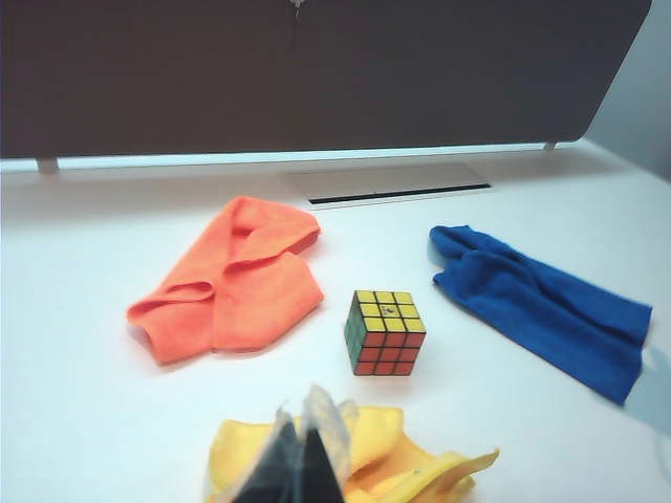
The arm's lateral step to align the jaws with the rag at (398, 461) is 0.050 meters to the right.
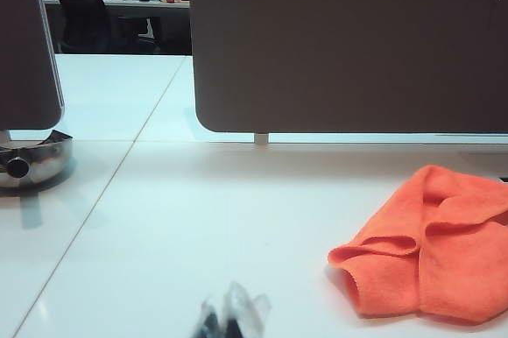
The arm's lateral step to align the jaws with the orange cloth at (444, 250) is 0.180 meters to the right.
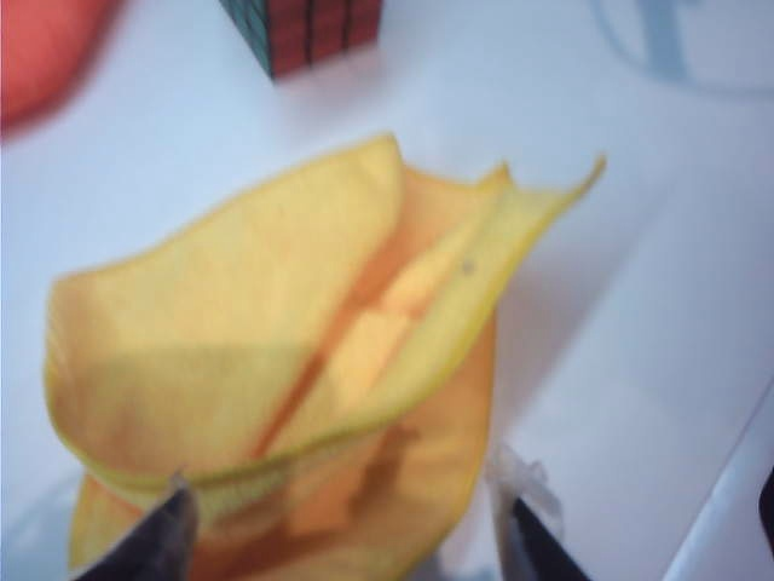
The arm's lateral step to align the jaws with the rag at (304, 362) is 0.022 meters to the left.
